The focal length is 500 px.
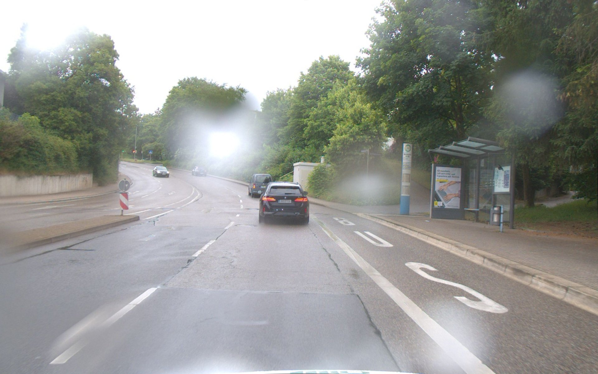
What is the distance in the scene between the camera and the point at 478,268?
388 inches

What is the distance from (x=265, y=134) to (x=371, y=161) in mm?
43004

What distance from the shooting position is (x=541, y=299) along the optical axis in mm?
7228

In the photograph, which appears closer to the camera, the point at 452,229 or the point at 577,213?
the point at 452,229

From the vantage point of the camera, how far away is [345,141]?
35.9m

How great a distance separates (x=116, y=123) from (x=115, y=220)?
28.8 metres

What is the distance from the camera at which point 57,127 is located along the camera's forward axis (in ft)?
128

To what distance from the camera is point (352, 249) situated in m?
12.0

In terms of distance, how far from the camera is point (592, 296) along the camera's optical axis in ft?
22.2

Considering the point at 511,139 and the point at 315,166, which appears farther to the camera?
the point at 315,166

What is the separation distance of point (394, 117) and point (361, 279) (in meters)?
17.1

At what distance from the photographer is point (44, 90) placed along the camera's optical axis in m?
37.8

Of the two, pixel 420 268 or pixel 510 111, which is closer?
pixel 420 268

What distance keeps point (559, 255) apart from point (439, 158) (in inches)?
583

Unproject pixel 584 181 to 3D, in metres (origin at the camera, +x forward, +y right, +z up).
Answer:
(23.69, 13.19, 0.12)

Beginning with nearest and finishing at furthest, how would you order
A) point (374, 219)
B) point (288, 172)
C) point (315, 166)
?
point (374, 219), point (315, 166), point (288, 172)

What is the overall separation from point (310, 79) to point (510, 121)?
4957cm

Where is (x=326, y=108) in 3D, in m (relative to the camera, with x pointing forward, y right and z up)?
(57.16, 2.62, 8.16)

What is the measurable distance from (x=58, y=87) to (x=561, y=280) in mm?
40386

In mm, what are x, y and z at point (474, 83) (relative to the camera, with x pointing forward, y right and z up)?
(20276, 6871, 3875)

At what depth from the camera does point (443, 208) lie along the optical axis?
22095 mm

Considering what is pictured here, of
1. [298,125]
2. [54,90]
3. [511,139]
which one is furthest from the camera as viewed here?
[298,125]

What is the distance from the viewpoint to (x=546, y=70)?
15659mm
